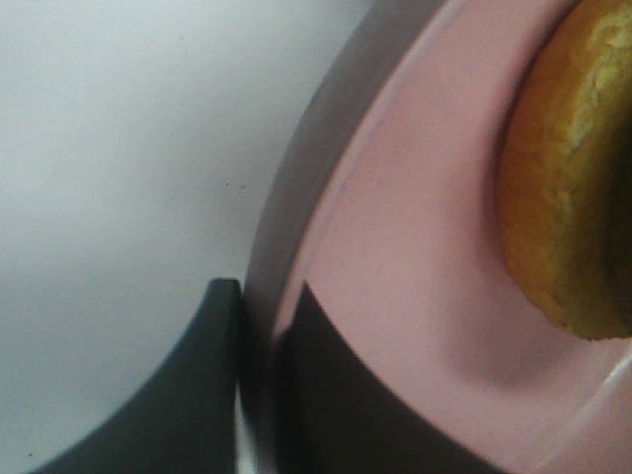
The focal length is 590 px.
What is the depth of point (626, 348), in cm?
17.8
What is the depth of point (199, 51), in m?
0.214
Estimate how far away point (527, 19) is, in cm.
13.2
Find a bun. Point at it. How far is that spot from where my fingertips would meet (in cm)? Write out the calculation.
Where the fingertips would meet: pixel (252, 320), depth ≈ 12.0 cm
Bun: pixel (573, 164), depth ≈ 13.1 cm
Ahead = object depth - fingertip depth = 13.1 - 12.0 = 1.1 cm
Right of the fingertips ≈ 7.0 cm
Down from the fingertips ≈ -3.1 cm
Straight-line distance = √(ahead² + right² + down²) = √(1.1² + 7.0² + (-3.1)²) = 7.7 cm
